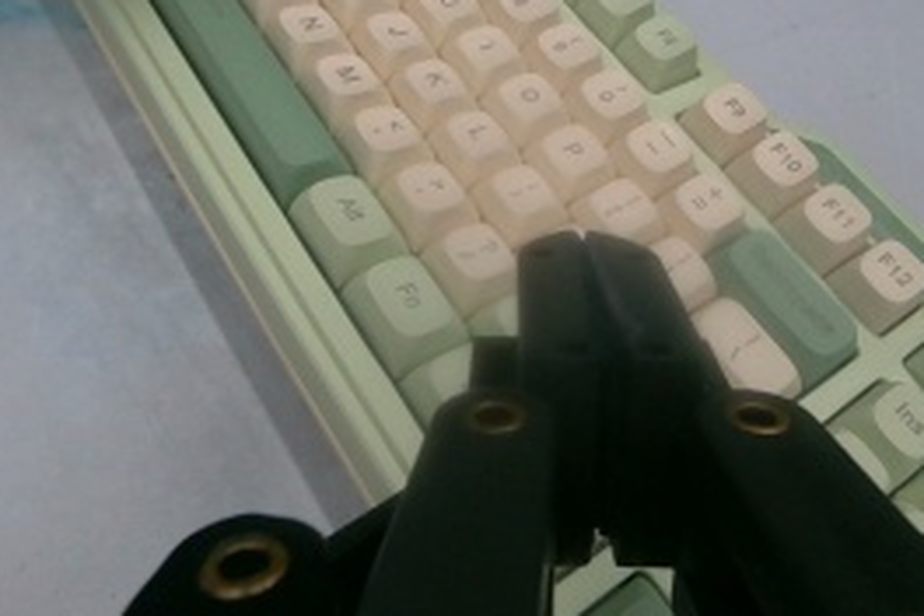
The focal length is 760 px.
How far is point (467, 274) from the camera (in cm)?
15.7
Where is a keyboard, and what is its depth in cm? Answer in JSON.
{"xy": [425, 92], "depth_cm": 18.3}
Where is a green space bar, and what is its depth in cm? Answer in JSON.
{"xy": [271, 117], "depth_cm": 17.0}
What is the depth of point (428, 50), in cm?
19.3
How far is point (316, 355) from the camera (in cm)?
15.0
